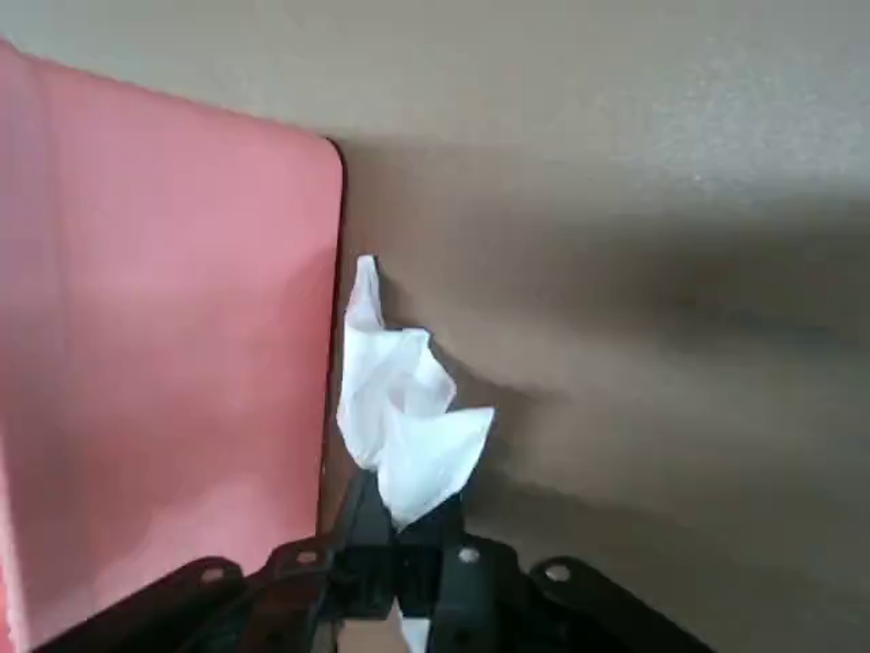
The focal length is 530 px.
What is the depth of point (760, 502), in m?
0.123
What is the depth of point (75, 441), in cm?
11.1
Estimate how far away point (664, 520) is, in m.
0.136
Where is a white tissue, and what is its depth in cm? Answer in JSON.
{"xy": [400, 431], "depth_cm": 13.7}
